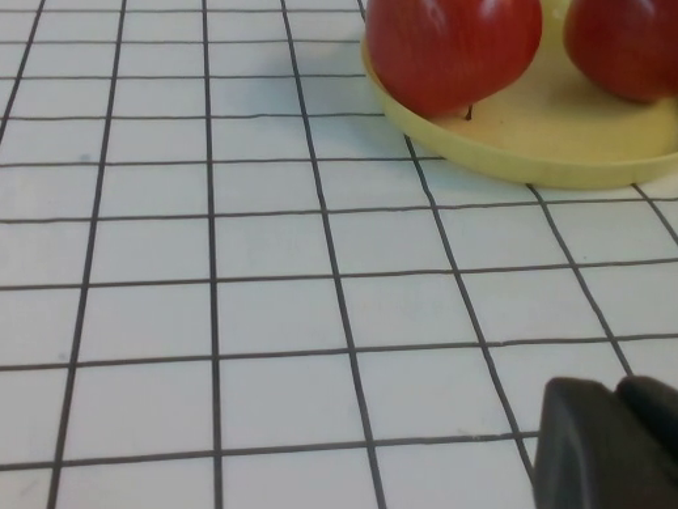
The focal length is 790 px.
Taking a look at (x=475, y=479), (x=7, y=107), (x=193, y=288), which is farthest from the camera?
(x=7, y=107)

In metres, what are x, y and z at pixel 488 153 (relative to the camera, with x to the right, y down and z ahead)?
(0.065, -0.044, 0.348)

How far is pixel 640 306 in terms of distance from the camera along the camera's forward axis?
12.03 inches

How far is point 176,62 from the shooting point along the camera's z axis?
16.75 inches

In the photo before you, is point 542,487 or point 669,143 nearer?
point 542,487

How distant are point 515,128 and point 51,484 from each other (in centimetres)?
26.7

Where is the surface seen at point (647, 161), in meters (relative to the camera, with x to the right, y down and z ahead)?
(0.131, -0.039, 0.346)

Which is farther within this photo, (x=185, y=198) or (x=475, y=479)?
(x=185, y=198)

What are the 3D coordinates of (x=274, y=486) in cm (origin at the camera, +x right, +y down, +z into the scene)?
(-1.9, 7.0, 23.6)

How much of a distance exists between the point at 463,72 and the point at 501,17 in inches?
1.06

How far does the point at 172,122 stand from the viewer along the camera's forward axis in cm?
38.1

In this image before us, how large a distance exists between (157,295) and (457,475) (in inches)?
4.98

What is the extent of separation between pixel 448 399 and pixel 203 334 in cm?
8.8

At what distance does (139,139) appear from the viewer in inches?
14.49

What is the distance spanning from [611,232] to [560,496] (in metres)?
0.27

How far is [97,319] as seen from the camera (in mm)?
281

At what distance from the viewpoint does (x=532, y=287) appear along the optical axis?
1.017 feet

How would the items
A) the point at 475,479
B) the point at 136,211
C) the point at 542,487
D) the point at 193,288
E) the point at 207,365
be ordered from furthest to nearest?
1. the point at 136,211
2. the point at 193,288
3. the point at 207,365
4. the point at 475,479
5. the point at 542,487

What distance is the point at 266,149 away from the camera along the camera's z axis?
369 millimetres

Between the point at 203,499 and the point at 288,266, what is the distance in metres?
0.11

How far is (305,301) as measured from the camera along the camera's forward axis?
29.6 cm

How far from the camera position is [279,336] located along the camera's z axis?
28.1cm

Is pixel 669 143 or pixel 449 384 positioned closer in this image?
pixel 449 384
